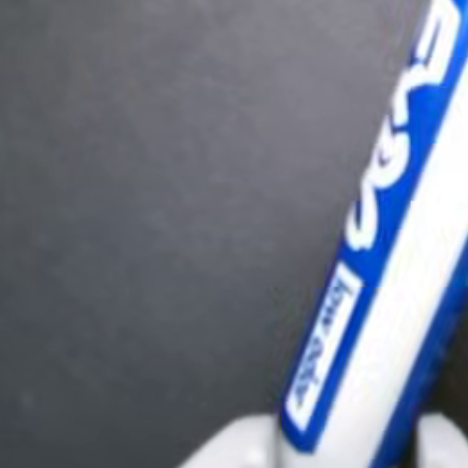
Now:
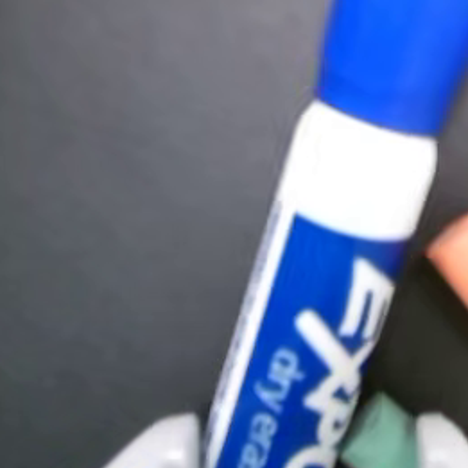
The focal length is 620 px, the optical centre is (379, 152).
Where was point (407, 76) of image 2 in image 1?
moved
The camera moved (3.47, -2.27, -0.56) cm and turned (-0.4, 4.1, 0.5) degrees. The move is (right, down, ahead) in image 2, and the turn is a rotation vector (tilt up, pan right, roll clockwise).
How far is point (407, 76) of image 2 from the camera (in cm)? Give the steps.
Same point in image 1: it moved, so can't triangulate
Depth ≈ 5.8 cm
